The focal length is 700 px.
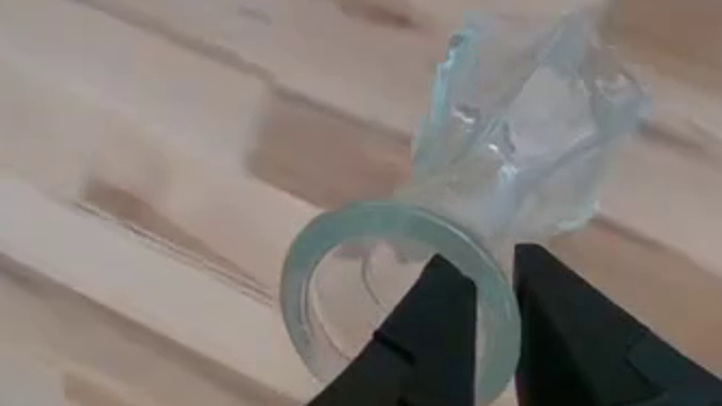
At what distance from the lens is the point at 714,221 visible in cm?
23.9

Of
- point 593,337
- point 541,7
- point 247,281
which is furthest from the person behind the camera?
point 247,281

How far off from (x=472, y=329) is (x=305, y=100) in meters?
0.203

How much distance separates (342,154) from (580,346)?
207 mm

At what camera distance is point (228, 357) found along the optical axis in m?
0.320

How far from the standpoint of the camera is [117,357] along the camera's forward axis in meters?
0.339

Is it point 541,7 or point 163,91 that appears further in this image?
point 163,91

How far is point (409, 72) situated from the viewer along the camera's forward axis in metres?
0.255

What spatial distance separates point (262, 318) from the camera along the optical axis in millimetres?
308

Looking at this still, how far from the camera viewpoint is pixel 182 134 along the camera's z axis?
29.1 centimetres

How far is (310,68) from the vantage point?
0.265 meters

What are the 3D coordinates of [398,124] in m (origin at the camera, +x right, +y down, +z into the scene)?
(0.015, -0.030, 0.263)

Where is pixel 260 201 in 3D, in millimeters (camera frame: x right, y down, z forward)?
(-40, -1, 291)

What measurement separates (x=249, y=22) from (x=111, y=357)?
173 mm

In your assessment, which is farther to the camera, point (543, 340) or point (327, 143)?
point (327, 143)

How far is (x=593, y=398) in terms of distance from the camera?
0.203 feet

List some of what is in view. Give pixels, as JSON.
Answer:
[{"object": "clear glass vase", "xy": [519, 145]}]

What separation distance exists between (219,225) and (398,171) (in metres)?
0.082
